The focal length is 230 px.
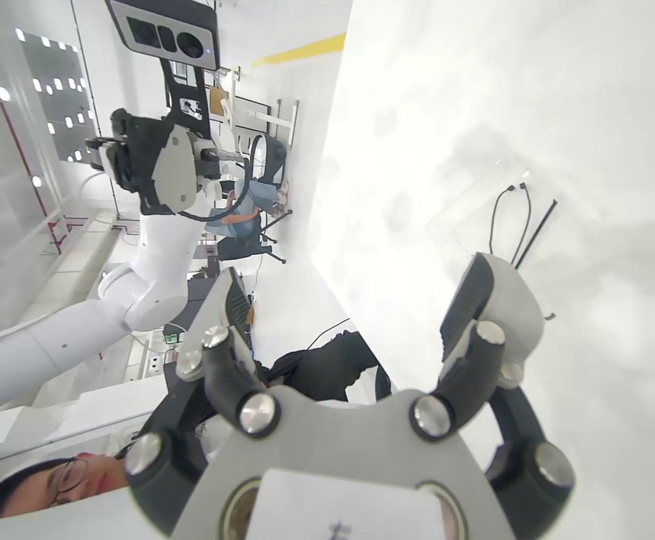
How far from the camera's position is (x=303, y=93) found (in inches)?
89.72

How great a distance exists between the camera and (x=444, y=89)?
0.838 ft

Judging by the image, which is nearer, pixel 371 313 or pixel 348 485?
pixel 348 485

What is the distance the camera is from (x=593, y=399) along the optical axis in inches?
6.34

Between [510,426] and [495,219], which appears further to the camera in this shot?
[495,219]

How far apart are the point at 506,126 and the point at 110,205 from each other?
6802 millimetres

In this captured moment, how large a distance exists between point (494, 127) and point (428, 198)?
0.090 meters

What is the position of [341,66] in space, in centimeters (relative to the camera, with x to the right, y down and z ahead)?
(-1.0, -35.7, 43.8)

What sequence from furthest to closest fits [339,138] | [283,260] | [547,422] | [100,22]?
[100,22]
[283,260]
[339,138]
[547,422]

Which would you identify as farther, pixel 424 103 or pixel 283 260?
pixel 283 260

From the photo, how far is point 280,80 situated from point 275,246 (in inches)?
81.74

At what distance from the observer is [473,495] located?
46 millimetres

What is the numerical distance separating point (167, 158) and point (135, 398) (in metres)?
5.250

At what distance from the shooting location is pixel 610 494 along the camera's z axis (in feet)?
0.499

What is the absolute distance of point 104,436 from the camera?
3468 mm

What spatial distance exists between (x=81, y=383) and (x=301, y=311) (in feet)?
14.145

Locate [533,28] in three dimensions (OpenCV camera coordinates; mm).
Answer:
(153, -183, 186)

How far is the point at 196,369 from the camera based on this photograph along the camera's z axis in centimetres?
7.4

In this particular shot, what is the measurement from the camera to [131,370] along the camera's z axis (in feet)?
13.269

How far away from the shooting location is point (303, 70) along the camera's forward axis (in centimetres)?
226.0

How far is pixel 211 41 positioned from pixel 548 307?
1.129ft

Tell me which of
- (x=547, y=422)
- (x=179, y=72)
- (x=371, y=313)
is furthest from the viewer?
(x=371, y=313)

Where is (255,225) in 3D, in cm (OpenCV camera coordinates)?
(-100.9, -29.3, 251.0)
